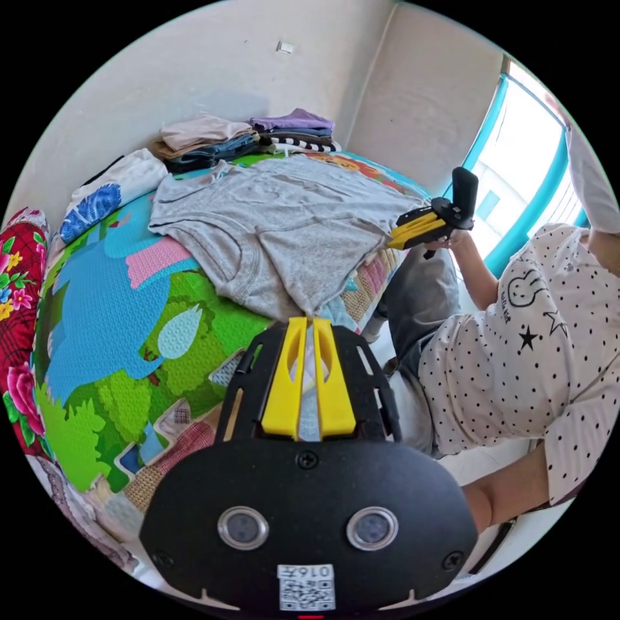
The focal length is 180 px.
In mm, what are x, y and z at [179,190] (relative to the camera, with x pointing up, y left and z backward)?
(323, 347, -328)

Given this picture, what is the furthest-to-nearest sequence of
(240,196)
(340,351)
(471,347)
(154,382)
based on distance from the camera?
(240,196) > (471,347) > (154,382) > (340,351)

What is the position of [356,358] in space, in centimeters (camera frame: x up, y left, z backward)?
(-2.1, -2.2, -8.8)

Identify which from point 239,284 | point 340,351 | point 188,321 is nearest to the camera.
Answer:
point 340,351

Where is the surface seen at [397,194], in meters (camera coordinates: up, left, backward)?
(0.398, -0.279, -0.484)

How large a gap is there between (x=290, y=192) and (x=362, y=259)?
0.26 metres

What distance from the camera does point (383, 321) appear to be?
821 mm

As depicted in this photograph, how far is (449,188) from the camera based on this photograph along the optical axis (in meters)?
1.16

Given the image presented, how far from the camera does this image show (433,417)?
0.984 ft

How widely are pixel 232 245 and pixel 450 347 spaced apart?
0.46 metres

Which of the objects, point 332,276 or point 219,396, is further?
point 332,276

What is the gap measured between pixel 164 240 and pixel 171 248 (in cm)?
3.6

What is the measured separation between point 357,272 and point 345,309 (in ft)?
0.24

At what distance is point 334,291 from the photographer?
0.24 m

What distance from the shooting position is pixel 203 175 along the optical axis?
0.40 metres

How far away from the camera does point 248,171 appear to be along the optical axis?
1.389ft

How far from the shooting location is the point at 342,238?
289 millimetres

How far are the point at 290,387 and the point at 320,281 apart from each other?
0.18 metres

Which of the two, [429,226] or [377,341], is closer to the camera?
[429,226]

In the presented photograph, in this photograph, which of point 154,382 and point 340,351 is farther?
point 154,382

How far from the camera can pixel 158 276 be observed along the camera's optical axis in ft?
0.68

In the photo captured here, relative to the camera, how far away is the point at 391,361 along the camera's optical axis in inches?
32.92

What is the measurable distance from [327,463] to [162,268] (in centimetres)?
30.8
